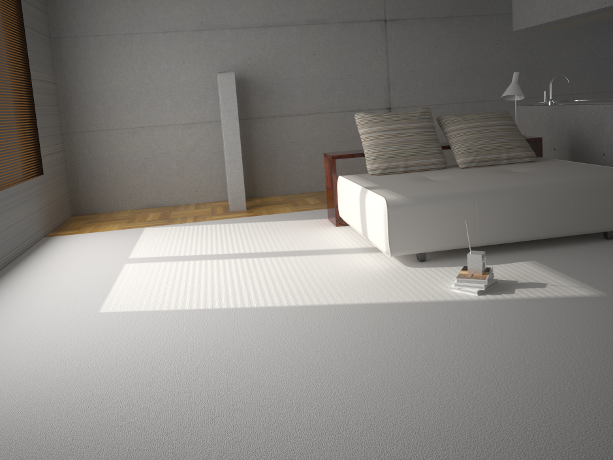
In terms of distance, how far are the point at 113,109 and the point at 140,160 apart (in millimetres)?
742

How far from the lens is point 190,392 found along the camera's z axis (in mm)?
2652

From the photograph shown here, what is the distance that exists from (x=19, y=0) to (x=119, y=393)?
17.8ft

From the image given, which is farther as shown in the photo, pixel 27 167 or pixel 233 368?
pixel 27 167

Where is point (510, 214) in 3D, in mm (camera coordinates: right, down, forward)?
(1522, -115, 4333)

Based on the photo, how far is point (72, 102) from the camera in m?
7.37

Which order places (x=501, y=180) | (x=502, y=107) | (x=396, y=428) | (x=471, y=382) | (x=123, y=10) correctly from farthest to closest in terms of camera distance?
(x=502, y=107)
(x=123, y=10)
(x=501, y=180)
(x=471, y=382)
(x=396, y=428)

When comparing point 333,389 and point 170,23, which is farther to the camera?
point 170,23

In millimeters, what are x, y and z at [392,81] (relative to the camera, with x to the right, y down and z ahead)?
(1207, -2098, 8001)

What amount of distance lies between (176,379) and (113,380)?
311 millimetres

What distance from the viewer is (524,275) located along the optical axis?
3.90 meters

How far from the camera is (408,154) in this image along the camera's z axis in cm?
544

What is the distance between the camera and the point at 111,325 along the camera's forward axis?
11.6 feet

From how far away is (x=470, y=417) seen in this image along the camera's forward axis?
2.30 metres

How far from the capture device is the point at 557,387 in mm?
2472

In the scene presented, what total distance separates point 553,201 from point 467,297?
1.34 metres

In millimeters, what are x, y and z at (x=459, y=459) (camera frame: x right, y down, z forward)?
(521, 779, 2052)

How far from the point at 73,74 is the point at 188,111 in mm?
1528

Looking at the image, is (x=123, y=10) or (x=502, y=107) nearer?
(x=123, y=10)

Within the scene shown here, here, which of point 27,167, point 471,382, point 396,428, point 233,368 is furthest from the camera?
point 27,167

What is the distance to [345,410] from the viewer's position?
2.41 meters

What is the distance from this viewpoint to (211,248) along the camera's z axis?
5260 mm

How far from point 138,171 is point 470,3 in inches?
205
